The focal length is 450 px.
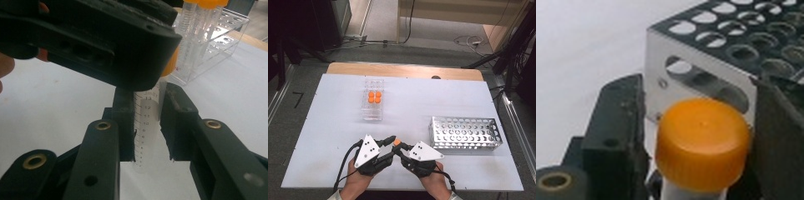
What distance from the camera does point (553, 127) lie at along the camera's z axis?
0.316 meters

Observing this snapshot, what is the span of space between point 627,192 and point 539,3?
0.443 m

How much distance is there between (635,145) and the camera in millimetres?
80

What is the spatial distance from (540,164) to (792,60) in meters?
0.171

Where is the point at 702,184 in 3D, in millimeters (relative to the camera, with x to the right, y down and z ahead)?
(7, 19, 98)

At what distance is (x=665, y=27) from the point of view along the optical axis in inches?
11.57

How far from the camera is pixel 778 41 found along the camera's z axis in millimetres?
284

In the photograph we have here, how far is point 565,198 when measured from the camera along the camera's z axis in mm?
67

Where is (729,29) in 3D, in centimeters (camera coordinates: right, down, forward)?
(3.9, -4.7, 30.0)

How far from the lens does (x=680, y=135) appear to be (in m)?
0.100

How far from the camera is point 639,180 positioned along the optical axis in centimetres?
8.1

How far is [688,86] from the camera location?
29.2 centimetres

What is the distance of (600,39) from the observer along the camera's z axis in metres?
0.424

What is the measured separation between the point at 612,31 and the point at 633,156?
37.5cm

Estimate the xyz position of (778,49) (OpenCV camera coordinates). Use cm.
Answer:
(6.6, -3.1, 27.6)

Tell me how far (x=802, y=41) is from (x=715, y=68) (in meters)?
0.062
